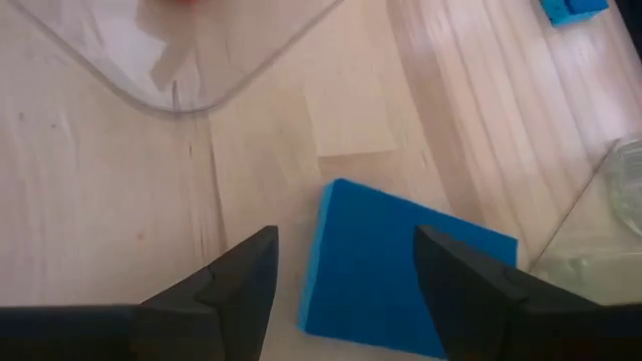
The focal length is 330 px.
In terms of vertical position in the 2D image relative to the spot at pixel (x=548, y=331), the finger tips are further up.
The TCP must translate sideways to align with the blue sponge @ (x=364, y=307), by 8 millimeters right.
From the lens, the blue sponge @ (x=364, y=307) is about 130 millimeters away.
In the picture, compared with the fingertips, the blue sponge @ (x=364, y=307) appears lower.
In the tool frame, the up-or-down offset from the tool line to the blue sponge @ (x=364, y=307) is 37 millimeters down.
